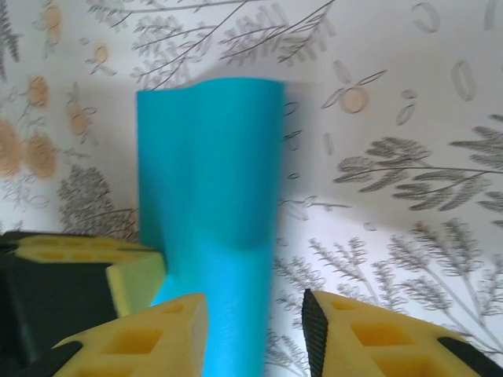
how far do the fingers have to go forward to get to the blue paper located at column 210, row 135 4.9 cm.
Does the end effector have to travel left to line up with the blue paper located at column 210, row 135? Yes.
